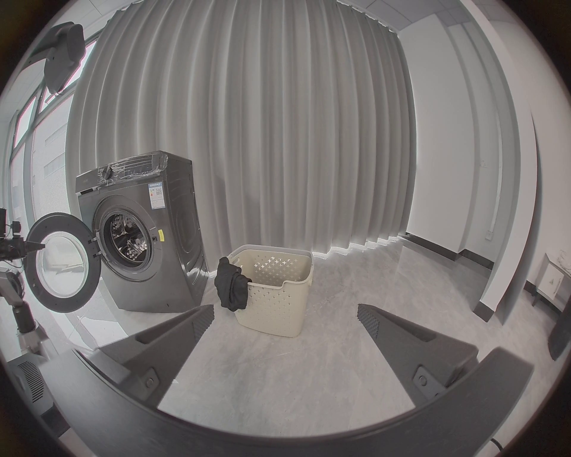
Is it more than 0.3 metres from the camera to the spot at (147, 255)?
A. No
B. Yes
B. Yes
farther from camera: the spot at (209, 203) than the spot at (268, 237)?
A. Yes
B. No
B. No
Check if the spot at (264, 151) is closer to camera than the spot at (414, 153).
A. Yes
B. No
A. Yes
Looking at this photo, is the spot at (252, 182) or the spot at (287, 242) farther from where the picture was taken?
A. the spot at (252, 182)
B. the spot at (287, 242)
B. the spot at (287, 242)
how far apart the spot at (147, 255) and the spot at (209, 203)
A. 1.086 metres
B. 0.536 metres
B. 0.536 metres
